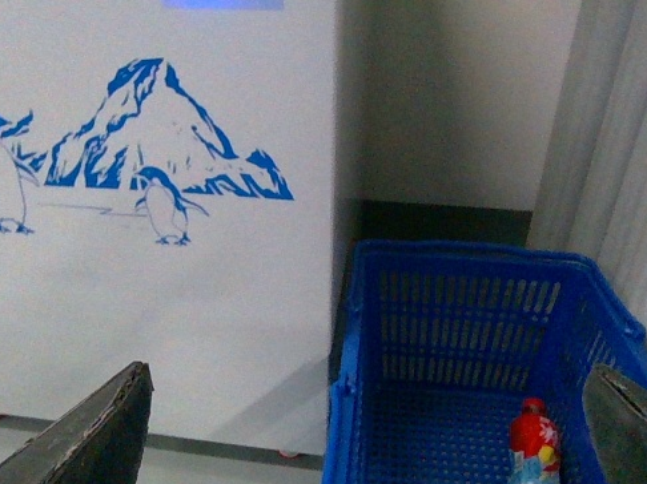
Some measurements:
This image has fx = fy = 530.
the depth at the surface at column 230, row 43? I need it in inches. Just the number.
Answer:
18.0
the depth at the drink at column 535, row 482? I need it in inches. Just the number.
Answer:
24.6
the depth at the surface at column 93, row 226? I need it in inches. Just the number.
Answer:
22.0
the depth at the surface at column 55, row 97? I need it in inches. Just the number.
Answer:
19.6
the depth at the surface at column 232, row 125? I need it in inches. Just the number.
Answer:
19.3
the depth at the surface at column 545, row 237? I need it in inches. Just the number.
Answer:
34.7
